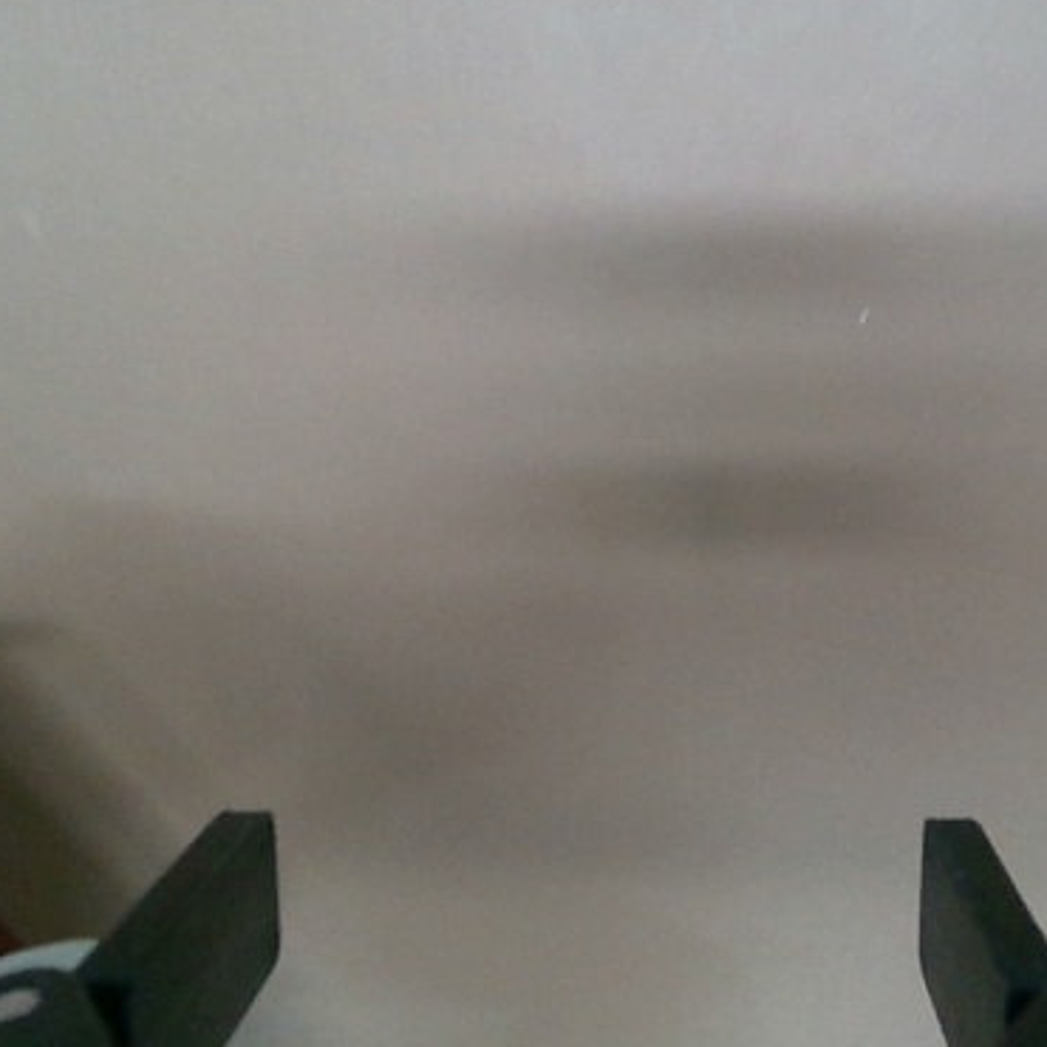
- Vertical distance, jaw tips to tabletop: 28.2 cm
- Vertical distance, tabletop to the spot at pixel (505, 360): 0.0 cm
